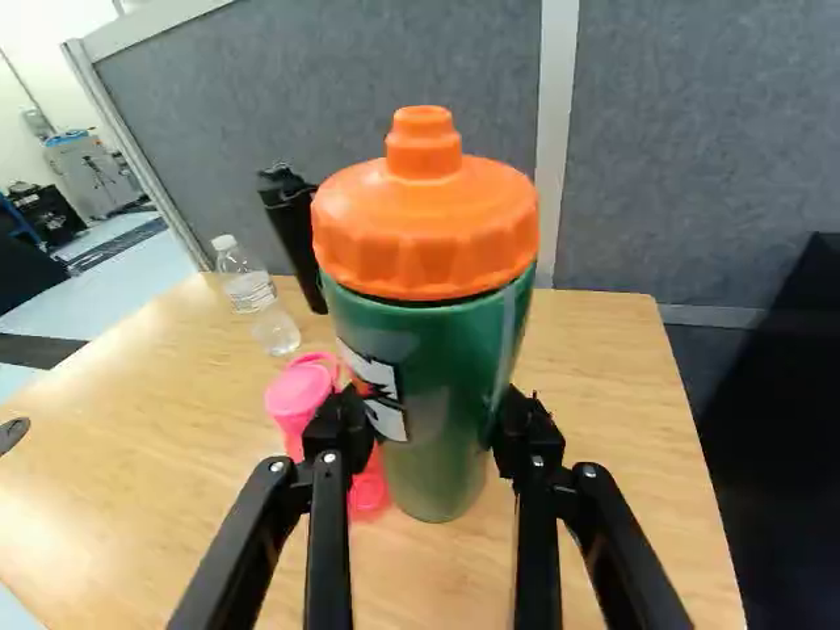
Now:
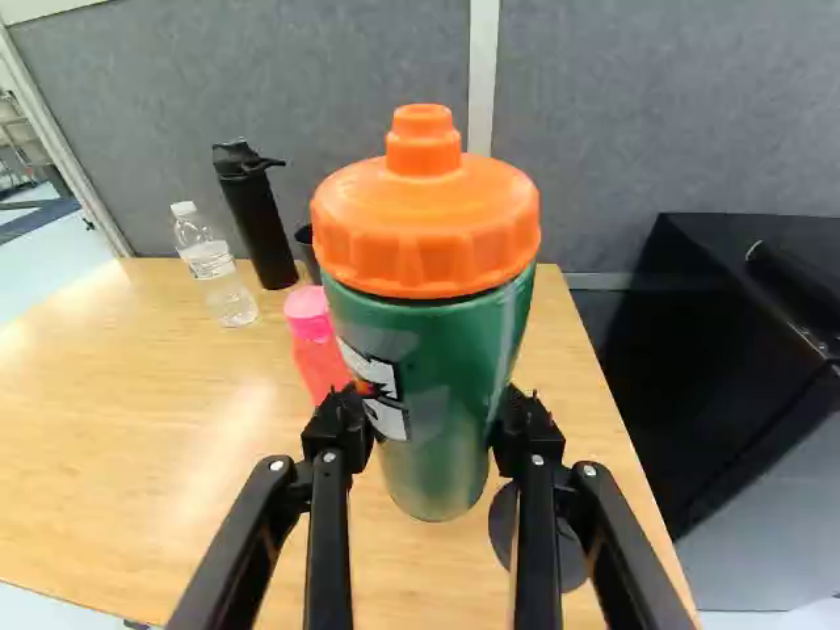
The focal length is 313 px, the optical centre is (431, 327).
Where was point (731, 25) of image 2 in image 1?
out of view
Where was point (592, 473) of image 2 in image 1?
on the gripper
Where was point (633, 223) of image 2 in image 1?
[772, 244]
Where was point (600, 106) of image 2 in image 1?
[729, 90]
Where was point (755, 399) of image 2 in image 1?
out of view
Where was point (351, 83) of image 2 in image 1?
[399, 90]
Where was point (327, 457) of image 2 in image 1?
on the gripper
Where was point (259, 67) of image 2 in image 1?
[306, 83]
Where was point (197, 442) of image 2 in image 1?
[215, 497]
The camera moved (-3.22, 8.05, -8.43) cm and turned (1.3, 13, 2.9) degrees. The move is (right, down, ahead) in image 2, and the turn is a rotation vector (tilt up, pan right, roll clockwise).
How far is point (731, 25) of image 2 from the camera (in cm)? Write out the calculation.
Match in image 1: out of view, so can't triangulate
Depth by eye ≈ 43.1 cm
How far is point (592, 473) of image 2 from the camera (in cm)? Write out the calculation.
Match in image 1: it moves with the camera, so can't triangulate
Depth by eye ≈ 12.0 cm
